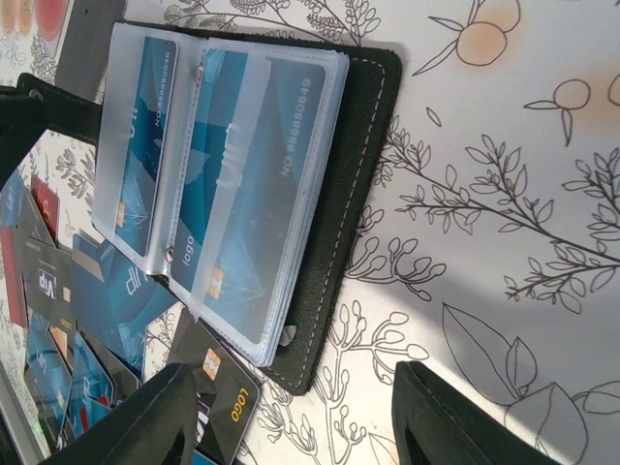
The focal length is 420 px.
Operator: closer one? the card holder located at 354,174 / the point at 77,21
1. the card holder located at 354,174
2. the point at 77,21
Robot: 1
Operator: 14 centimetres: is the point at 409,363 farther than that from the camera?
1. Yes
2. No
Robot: 2
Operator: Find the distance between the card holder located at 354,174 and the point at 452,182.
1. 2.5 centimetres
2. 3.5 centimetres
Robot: 1
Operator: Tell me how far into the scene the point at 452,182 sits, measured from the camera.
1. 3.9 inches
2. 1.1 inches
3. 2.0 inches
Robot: 1
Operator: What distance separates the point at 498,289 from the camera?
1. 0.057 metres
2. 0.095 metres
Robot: 2
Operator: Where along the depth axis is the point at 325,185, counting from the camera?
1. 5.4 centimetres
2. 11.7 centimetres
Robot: 2
